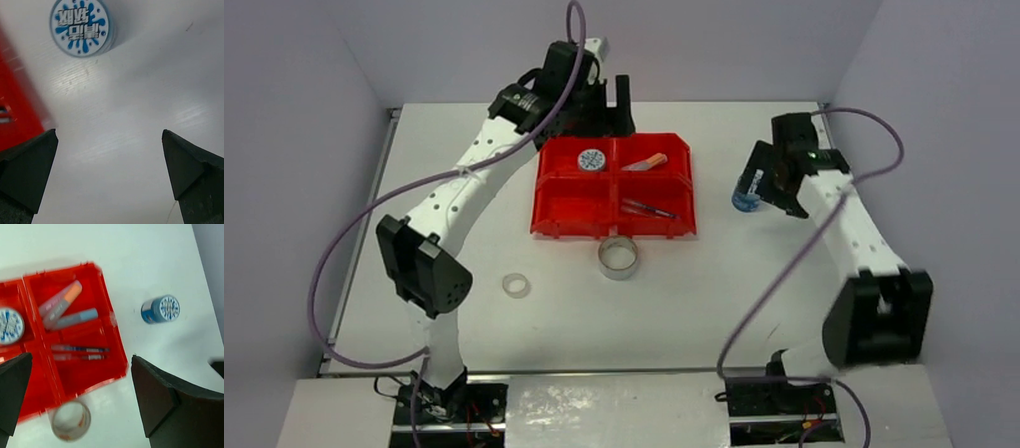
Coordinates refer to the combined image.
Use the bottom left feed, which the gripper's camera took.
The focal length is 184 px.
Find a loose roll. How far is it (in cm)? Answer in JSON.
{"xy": [161, 309], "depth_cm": 42.3}
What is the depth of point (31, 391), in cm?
38.9
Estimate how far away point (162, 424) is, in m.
0.086
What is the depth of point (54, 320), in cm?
38.4
